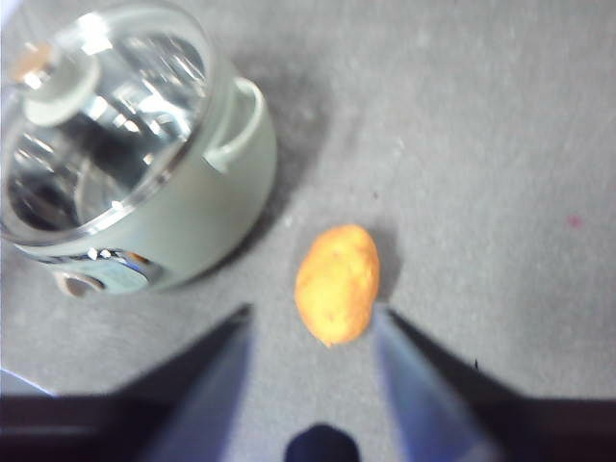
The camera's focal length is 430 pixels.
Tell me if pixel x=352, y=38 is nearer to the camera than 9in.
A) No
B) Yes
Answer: A) No
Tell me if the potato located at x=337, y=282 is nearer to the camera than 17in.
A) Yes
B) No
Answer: A) Yes
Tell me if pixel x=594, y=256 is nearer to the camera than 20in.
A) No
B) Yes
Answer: B) Yes
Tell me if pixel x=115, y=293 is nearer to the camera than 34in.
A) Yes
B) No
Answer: A) Yes
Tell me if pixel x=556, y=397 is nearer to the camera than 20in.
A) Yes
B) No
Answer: A) Yes
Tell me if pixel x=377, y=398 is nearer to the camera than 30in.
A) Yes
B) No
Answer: A) Yes
